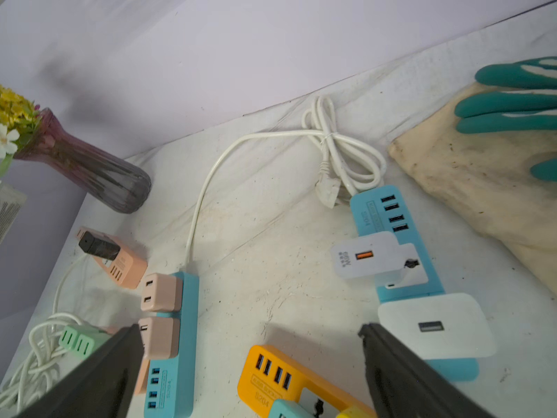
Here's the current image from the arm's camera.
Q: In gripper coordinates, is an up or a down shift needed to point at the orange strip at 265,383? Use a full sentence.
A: To aim directly at the orange strip at 265,383, the end effector must shift, in its own frame, down.
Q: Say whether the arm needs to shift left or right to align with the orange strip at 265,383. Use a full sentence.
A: Horizontally, the orange strip at 265,383 is offset from the gripper to the right.
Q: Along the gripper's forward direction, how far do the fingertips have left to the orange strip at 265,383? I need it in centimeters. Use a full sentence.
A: The axial distance from the jaws to the orange strip at 265,383 is 6.9 centimeters.
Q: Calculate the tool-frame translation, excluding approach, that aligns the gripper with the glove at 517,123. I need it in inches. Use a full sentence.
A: In the tool frame, pointing the fingers straight at the glove at 517,123 calls for a shift of 9.7 inches to the right and 2.1 inches up.
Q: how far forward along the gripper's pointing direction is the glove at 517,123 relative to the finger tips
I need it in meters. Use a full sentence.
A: Along where the gripper points, the separation between its tips and the glove at 517,123 is 0.164 meters.
